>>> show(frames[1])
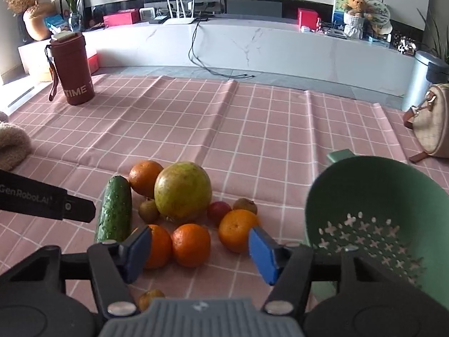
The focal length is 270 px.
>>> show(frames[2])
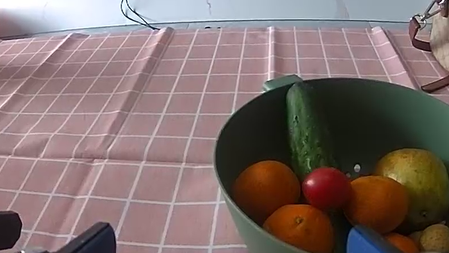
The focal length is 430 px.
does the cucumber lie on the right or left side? Right.
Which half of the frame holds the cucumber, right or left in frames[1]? Left.
